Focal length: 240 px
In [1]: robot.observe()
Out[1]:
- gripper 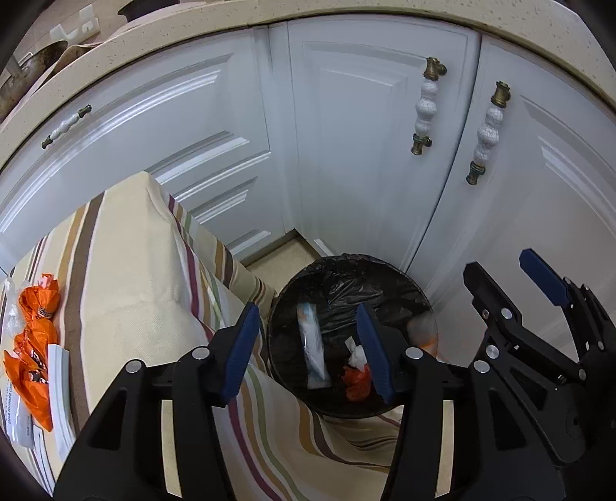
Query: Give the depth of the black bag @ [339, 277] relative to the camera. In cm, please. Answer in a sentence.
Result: As far as I can tell, the black bag @ [339, 277] is 43.5 cm from the camera.
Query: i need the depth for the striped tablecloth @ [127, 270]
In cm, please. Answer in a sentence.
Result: The striped tablecloth @ [127, 270] has a depth from the camera of 14.4 cm.
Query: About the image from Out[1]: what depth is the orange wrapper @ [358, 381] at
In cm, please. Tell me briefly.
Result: The orange wrapper @ [358, 381] is at a depth of 35.9 cm.
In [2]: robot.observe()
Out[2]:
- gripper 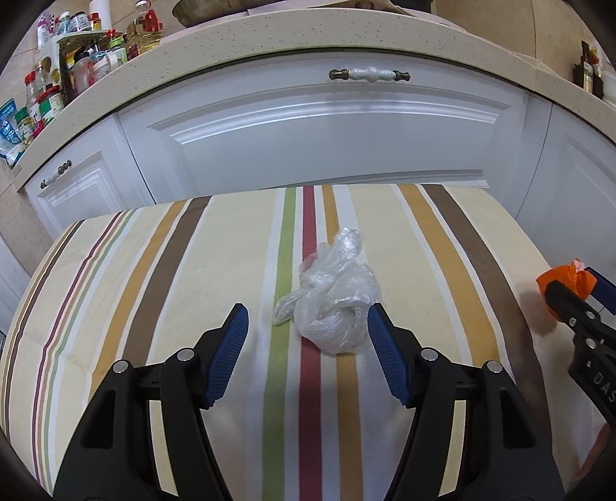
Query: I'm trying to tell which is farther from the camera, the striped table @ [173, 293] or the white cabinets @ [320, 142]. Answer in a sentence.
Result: Of the striped table @ [173, 293] and the white cabinets @ [320, 142], the one sitting further away is the white cabinets.
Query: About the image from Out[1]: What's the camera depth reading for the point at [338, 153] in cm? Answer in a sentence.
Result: From the lens, the point at [338, 153] is about 39.9 cm away.
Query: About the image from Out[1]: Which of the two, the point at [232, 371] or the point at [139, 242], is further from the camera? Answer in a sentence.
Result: Of the two, the point at [232, 371] and the point at [139, 242], the farther is the point at [139, 242].
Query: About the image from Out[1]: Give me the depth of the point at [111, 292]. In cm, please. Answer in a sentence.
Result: The point at [111, 292] appears at a camera distance of 13.1 cm.
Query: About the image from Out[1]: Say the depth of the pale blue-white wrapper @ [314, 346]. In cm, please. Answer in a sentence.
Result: Along the camera's viewing axis, the pale blue-white wrapper @ [314, 346] is 36.3 cm out.
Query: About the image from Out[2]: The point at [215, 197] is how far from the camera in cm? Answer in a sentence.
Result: The point at [215, 197] appears at a camera distance of 27.0 cm.
